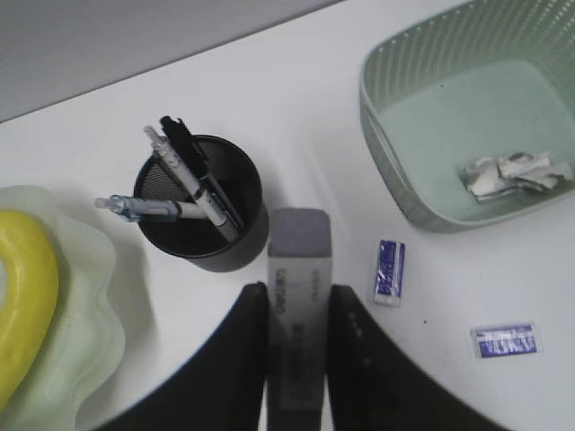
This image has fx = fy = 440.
Operator: check: width of the white-grey waste paper at (491, 179) < 2 inches?
A) No B) Yes
Robot: B
Operator: Which has the larger depth value, the black pen at (182, 139) or the white-grey waste paper at (491, 179)?
A) the black pen B) the white-grey waste paper
Robot: B
